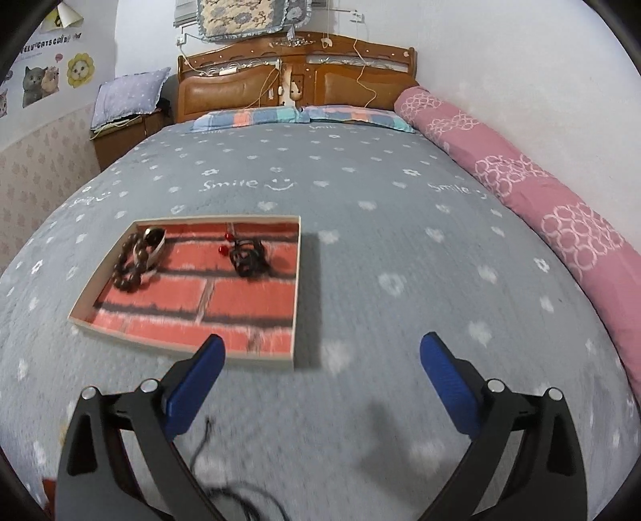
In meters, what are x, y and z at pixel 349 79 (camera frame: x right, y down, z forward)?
(0.192, -1.257, 1.339)

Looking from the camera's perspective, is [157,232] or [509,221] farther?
[509,221]

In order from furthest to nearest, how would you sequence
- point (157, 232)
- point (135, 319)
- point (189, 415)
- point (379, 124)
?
1. point (379, 124)
2. point (157, 232)
3. point (135, 319)
4. point (189, 415)

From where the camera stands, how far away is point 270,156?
2.385 feet

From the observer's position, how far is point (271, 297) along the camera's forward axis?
30.3cm

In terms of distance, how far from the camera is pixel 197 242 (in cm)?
37.7

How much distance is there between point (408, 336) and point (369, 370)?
6.5 centimetres

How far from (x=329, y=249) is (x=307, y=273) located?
61 millimetres

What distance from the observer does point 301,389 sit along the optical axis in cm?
22.0

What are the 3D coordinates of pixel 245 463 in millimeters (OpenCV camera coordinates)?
(-67, 178, 158)

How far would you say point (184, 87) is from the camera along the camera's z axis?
1.262m

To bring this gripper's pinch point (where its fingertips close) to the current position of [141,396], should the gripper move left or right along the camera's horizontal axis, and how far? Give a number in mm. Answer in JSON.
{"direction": "left", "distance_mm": 60}

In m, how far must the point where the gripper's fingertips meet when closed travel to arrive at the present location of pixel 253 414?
0.142

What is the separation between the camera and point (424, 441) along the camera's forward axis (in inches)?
6.84

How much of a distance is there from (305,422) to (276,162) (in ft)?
2.190

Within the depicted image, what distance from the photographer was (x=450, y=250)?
391mm

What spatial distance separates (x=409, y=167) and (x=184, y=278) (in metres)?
0.698

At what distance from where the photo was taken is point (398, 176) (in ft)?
2.099

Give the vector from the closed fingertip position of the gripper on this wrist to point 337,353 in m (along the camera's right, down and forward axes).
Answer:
(0.017, 0.060, 0.122)

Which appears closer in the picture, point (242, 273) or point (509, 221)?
point (242, 273)

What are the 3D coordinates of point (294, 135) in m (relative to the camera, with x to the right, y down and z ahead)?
(-0.116, -0.547, 0.953)

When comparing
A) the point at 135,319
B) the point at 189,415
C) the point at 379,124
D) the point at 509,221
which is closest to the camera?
the point at 189,415

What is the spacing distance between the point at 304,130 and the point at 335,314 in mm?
1010

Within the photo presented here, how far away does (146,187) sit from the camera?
1.867ft

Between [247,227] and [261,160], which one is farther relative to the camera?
[261,160]

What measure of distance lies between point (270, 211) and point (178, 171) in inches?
17.54

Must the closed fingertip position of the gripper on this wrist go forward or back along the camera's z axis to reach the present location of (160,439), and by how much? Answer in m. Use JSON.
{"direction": "back", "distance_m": 0.088}
